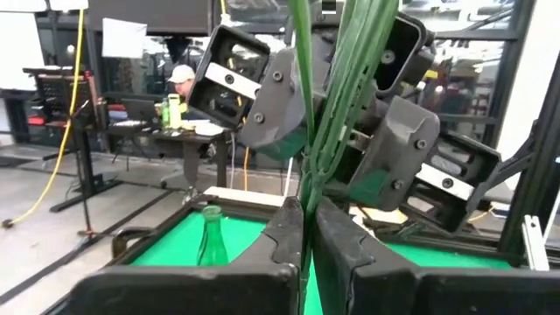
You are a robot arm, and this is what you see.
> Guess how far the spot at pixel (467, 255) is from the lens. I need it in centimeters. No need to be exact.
Somewhere near 59 centimeters.
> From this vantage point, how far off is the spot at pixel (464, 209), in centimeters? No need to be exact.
About 16 centimeters.
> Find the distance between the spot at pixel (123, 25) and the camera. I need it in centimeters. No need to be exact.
Estimated at 280 centimeters.
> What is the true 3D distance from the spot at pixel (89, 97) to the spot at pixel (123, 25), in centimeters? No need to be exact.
It comes to 127 centimeters.
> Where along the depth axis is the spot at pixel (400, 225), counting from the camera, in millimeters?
Its depth is about 641 millimeters.
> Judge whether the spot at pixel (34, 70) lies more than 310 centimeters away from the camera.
no
